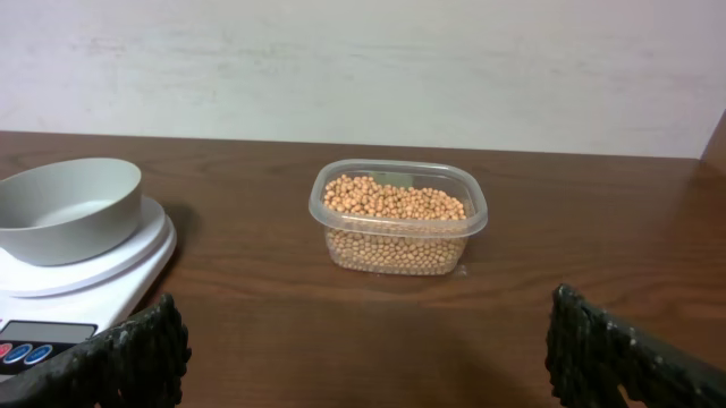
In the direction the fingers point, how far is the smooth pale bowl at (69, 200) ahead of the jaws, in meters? 0.246
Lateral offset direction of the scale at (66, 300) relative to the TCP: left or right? left
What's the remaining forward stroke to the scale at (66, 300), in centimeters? 15.6
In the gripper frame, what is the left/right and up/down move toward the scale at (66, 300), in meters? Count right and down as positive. (-0.232, 0.119)
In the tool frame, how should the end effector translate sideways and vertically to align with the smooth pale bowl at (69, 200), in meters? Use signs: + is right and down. (-0.280, 0.072)
